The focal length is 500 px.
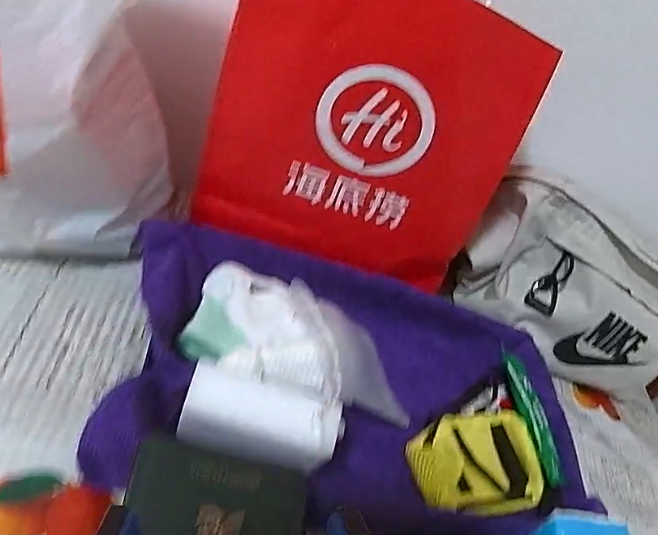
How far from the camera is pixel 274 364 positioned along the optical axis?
0.982 feet

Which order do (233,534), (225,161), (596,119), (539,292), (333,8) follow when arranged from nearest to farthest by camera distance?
(233,534) → (333,8) → (225,161) → (539,292) → (596,119)

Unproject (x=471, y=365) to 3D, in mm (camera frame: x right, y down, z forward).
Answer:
(129, 81, 427)

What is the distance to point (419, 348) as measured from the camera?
1.369ft

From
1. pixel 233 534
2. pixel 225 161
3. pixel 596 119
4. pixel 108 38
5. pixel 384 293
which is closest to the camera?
pixel 233 534

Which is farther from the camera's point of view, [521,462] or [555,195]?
[555,195]

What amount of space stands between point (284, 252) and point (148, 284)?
0.12 metres

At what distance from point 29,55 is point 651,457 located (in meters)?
0.69

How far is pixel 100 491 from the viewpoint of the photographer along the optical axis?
8.61 inches

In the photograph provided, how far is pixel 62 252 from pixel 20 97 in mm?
134

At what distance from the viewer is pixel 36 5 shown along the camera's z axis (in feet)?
0.70

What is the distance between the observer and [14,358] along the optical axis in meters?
0.26

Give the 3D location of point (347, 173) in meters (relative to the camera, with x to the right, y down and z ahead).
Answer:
(0.016, -0.073, 0.380)

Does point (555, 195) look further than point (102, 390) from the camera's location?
Yes

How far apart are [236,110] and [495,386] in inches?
11.35

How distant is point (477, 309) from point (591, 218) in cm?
14.9

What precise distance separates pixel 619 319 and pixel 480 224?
17.6 centimetres

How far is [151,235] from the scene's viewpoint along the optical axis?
1.119 feet

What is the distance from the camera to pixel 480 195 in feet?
1.30

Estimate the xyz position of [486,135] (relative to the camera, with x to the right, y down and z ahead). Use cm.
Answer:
(12.3, -10.6, 36.6)

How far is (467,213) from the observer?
40.5 cm

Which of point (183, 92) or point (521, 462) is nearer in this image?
point (521, 462)

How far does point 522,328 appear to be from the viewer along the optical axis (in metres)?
0.46
